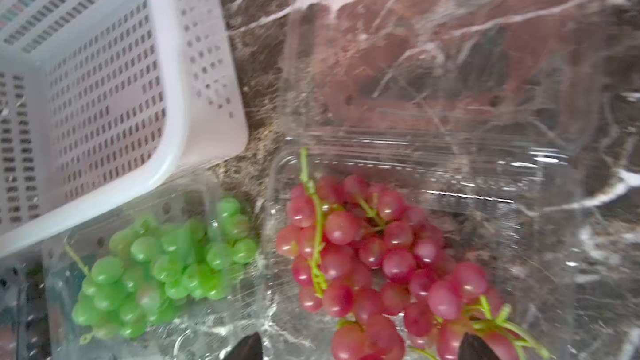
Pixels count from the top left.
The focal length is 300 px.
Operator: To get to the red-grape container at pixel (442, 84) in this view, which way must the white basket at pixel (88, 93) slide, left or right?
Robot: right
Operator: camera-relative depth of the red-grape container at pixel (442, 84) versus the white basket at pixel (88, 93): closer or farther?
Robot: closer
